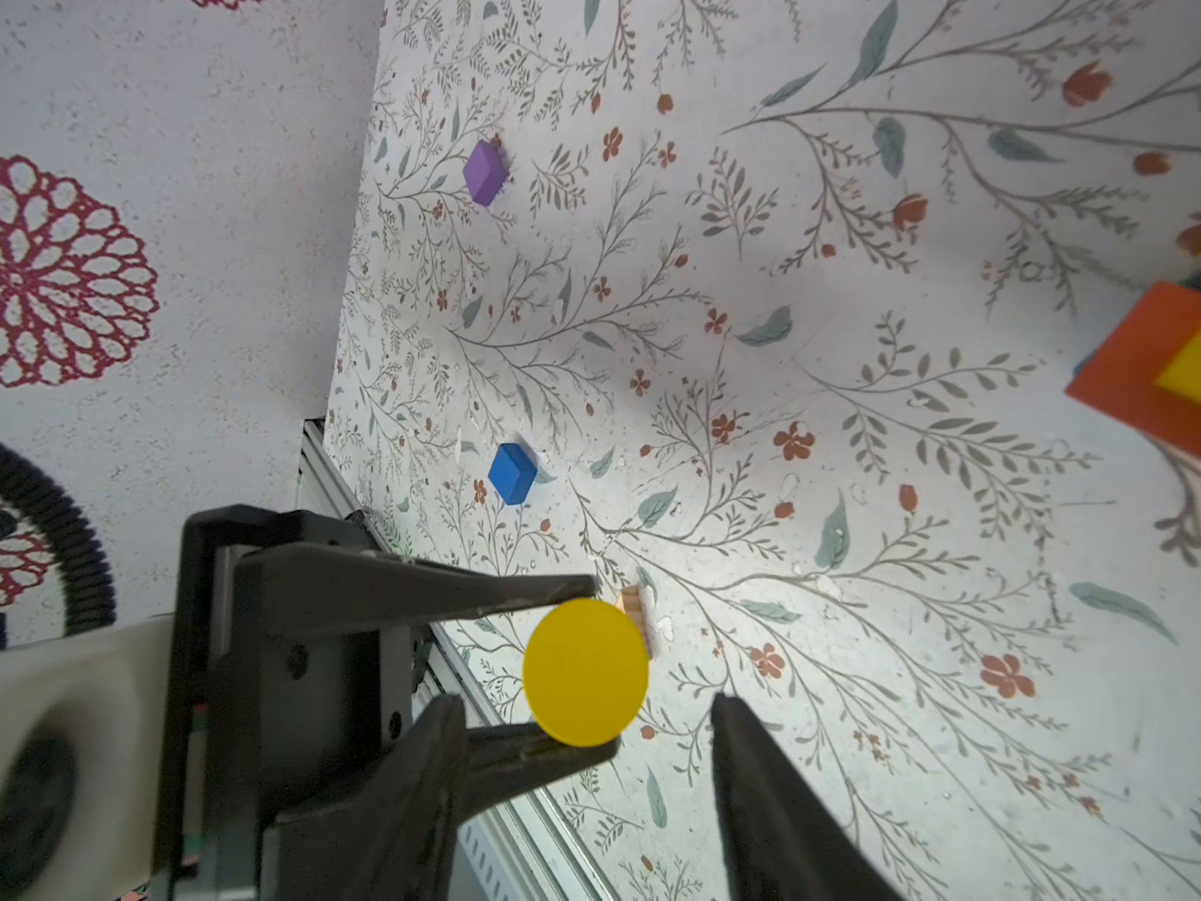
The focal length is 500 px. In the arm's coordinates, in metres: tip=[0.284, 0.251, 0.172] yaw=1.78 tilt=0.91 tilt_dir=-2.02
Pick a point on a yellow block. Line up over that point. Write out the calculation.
Yellow block: pixel (585, 661)
Where the gripper would land: (859, 579)
Offset right in the image ≈ -0.016 m
Offset up in the image ≈ 0.002 m
Image right, in the arm's axes = (cos(yaw), sin(yaw)) = (cos(1.78), sin(1.78)) = (-0.208, 0.978)
Image up, in the arm's axes = (-sin(yaw), cos(yaw)) = (-0.978, -0.208)
Move = offset right * image right + offset up * image up = -0.016 * (-0.208, 0.978) + 0.002 * (-0.978, -0.208) = (0.001, -0.016) m
Target = tip + move = (0.284, 0.251) + (0.001, -0.016) = (0.285, 0.235) m
Length of the move = sqrt(0.001^2 + (-0.016)^2) = 0.016 m
Lined up before moving (within 0.02 m)? 0.016 < 0.02, so yes
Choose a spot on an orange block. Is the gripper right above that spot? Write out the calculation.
Orange block: pixel (1115, 386)
Where the gripper would land: (859, 579)
Offset right in the image ≈ 0.074 m
Offset up in the image ≈ 0.063 m
Image right, in the arm's axes = (cos(yaw), sin(yaw)) = (cos(1.78), sin(1.78)) = (-0.208, 0.978)
Image up, in the arm's axes = (-sin(yaw), cos(yaw)) = (-0.978, -0.208)
Move = offset right * image right + offset up * image up = 0.074 * (-0.208, 0.978) + 0.063 * (-0.978, -0.208) = (-0.077, 0.059) m
Target = tip + move = (0.284, 0.251) + (-0.077, 0.059) = (0.207, 0.310) m
Length of the move = sqrt((-0.077)^2 + 0.059^2) = 0.097 m
Lined up (within 0.02 m)? 0.097 >= 0.02, so no
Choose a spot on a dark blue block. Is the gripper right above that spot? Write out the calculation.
Dark blue block: pixel (515, 471)
Where the gripper would land: (859, 579)
Offset right in the image ≈ -0.212 m
Offset up in the image ≈ 0.038 m
Image right, in the arm's axes = (cos(yaw), sin(yaw)) = (cos(1.78), sin(1.78)) = (-0.208, 0.978)
Image up, in the arm's axes = (-sin(yaw), cos(yaw)) = (-0.978, -0.208)
Move = offset right * image right + offset up * image up = -0.212 * (-0.208, 0.978) + 0.038 * (-0.978, -0.208) = (0.007, -0.215) m
Target = tip + move = (0.284, 0.251) + (0.007, -0.215) = (0.291, 0.036) m
Length of the move = sqrt(0.007^2 + (-0.215)^2) = 0.215 m
Lined up (within 0.02 m)? 0.215 >= 0.02, so no
